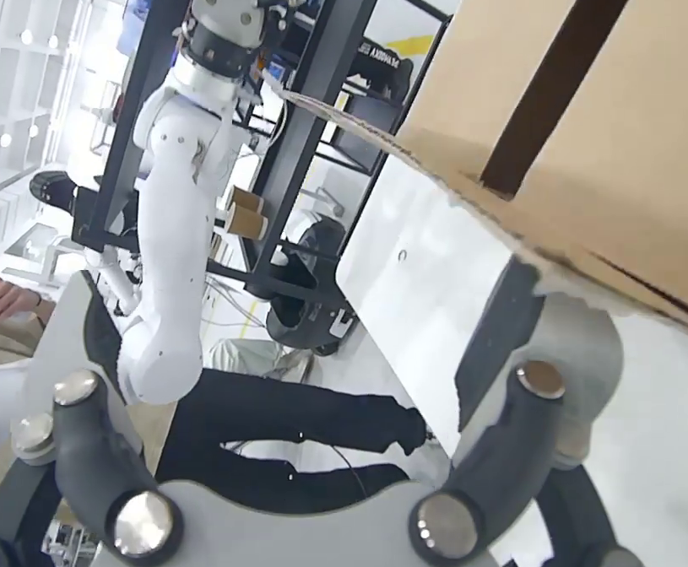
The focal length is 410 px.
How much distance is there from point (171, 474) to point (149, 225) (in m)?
0.615

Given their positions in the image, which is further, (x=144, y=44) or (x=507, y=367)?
(x=144, y=44)

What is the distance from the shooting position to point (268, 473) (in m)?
0.978

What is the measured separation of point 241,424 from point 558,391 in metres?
0.956

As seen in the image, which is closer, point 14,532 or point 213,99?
point 14,532

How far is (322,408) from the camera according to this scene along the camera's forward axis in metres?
1.053

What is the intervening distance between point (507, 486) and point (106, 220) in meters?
0.829

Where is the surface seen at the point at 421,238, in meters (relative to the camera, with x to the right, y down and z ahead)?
(0.105, -0.055, 0.569)

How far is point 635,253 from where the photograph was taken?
156 mm

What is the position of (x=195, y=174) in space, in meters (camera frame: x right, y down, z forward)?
(-0.174, -0.120, 0.454)

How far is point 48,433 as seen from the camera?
7.4 centimetres

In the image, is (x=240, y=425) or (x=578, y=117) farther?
(x=240, y=425)

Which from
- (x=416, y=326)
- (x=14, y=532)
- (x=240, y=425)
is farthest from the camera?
(x=240, y=425)

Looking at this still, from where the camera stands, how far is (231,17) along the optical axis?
377mm

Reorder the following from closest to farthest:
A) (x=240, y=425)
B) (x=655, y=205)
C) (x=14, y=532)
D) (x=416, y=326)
(x=14, y=532) → (x=655, y=205) → (x=416, y=326) → (x=240, y=425)

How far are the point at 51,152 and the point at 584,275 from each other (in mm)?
6134

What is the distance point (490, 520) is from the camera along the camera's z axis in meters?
0.065

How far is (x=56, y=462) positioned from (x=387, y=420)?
116.2 centimetres

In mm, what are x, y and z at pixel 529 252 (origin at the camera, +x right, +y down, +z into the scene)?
(42, -6, 95)

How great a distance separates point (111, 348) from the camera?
0.094m

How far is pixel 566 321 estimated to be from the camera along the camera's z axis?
83 millimetres

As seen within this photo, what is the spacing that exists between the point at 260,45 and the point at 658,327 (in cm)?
43.1

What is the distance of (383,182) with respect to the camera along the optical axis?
69.6 centimetres
